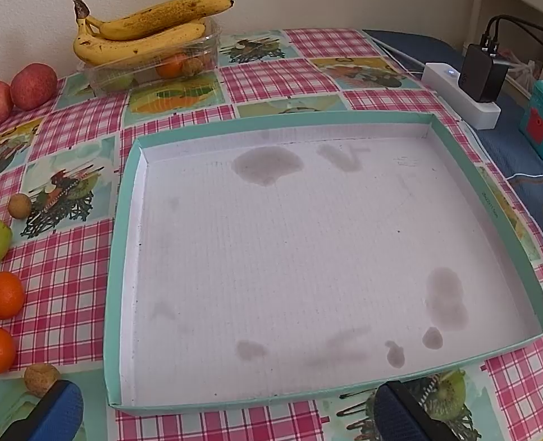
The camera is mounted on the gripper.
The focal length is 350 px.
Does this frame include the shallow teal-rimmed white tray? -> Yes.
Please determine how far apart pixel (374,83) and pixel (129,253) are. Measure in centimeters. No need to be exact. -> 34 cm.
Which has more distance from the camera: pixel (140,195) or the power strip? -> The power strip.
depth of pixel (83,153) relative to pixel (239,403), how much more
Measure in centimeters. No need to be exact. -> 17 cm.
